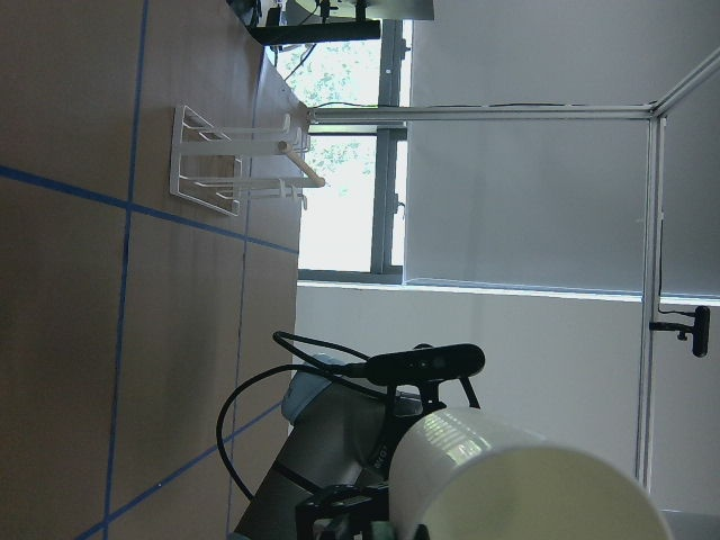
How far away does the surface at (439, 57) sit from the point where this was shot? 263.3 cm
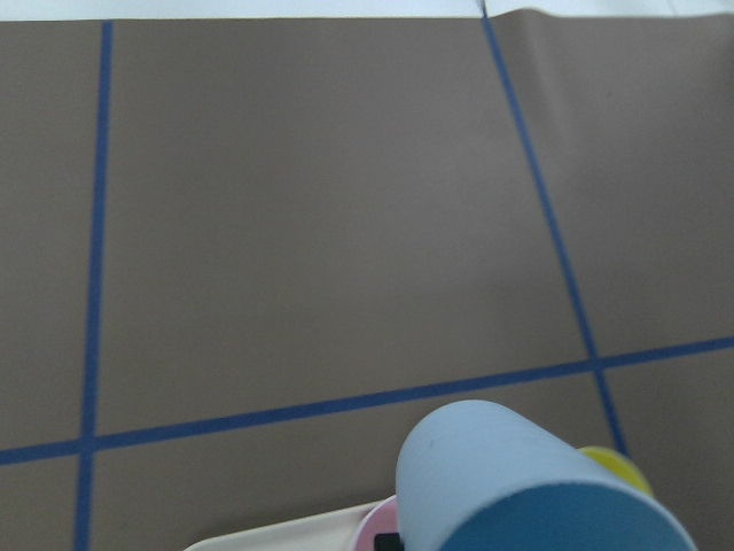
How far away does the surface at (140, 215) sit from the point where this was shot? 44.6 cm
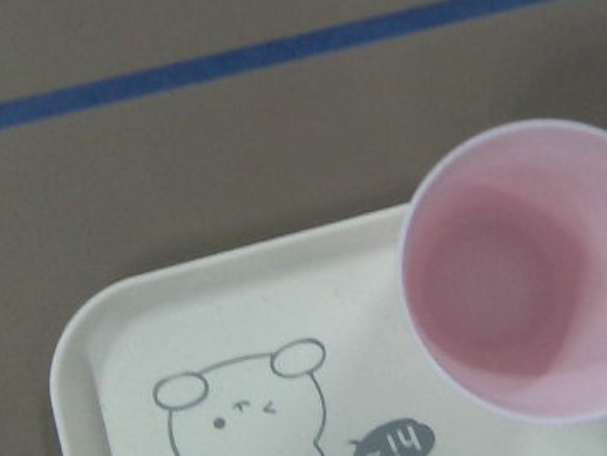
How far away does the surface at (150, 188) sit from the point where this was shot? 28.1 cm
